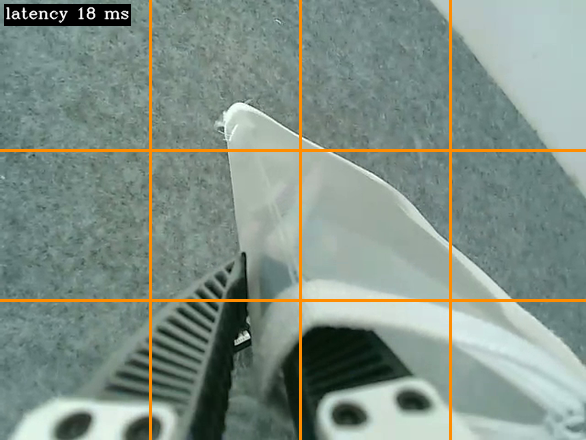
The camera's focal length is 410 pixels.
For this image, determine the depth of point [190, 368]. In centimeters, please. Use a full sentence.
Point [190, 368] appears at a camera distance of 8.7 centimeters.

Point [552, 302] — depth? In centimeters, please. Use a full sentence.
The picture puts point [552, 302] at a depth of 37.5 centimeters.

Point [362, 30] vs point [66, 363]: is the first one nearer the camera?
no

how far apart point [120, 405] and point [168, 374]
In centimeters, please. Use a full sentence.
As the crow flies, point [120, 405] to point [168, 374] is 1.3 centimeters.

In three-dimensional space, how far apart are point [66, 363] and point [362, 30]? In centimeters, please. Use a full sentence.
A straight line from point [66, 363] to point [362, 30] would be 31.5 centimeters long.

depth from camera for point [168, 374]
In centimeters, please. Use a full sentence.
The picture puts point [168, 374] at a depth of 8.5 centimeters.

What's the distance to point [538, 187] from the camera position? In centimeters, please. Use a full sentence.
From the viewpoint of this photo, point [538, 187] is 38.8 centimeters away.

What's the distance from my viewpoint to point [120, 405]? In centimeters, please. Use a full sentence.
The picture puts point [120, 405] at a depth of 7.3 centimeters.

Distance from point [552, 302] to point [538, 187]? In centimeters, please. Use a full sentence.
Going straight from point [538, 187] to point [552, 302] covers 10.5 centimeters.

